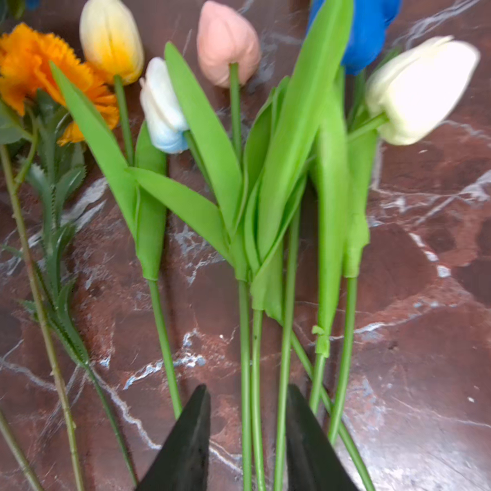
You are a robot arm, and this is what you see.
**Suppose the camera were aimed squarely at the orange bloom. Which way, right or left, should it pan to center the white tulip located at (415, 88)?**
right

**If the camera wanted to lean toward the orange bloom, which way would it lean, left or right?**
left

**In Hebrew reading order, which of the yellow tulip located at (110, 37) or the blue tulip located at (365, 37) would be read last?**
the yellow tulip

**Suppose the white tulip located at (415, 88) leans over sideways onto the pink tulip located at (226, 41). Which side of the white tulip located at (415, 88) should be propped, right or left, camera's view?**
left

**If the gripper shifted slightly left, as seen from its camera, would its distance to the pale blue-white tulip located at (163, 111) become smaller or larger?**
smaller

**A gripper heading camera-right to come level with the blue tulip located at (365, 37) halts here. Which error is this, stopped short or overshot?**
stopped short

